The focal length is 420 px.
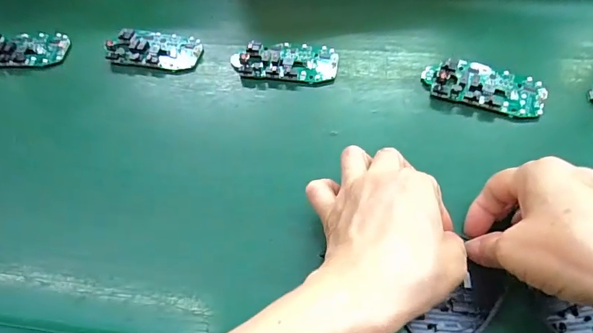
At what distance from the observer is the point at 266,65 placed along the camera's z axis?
379 millimetres

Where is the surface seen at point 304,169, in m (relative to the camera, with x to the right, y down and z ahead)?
(0.007, 0.003, 0.364)

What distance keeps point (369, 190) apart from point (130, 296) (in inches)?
7.05

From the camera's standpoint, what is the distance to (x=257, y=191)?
1.160 ft

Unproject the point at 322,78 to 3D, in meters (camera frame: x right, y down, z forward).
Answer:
(0.024, -0.080, 0.378)

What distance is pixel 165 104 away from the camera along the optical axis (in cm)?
37.8

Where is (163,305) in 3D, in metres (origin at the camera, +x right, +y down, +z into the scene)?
(-0.090, 0.094, 0.280)

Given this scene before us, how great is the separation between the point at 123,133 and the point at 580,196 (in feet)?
1.125

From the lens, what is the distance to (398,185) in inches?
9.08

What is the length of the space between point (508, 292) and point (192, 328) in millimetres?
205

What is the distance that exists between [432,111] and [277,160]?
141mm

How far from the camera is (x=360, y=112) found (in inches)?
14.43

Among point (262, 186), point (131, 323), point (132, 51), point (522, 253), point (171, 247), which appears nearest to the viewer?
point (522, 253)

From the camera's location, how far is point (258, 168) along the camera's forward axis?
1.183 feet

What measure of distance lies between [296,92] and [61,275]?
0.235 meters

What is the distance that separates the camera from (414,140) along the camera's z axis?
0.356 m

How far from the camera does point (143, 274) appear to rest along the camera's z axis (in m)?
0.297

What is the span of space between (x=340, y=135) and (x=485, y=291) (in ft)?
0.552

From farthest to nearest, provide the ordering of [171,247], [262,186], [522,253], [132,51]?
[132,51] → [262,186] → [171,247] → [522,253]

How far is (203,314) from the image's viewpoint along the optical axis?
0.277m

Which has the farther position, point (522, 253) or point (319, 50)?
point (319, 50)

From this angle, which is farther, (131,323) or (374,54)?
(374,54)

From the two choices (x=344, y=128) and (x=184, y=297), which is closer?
(x=184, y=297)
